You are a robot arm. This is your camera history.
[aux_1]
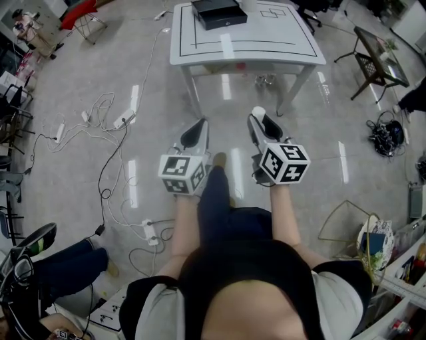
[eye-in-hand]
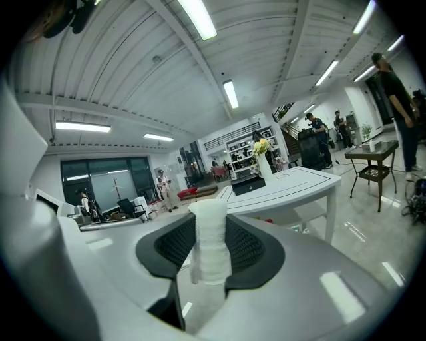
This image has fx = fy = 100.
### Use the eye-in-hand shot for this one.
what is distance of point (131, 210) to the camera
~2.49 meters.

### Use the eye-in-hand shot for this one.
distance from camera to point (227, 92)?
~1.94 meters.

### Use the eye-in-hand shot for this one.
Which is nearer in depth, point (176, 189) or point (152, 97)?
Point (152, 97).

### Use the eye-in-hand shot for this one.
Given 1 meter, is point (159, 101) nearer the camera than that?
Nope.

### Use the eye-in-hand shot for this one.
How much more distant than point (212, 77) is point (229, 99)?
~0.63 meters.

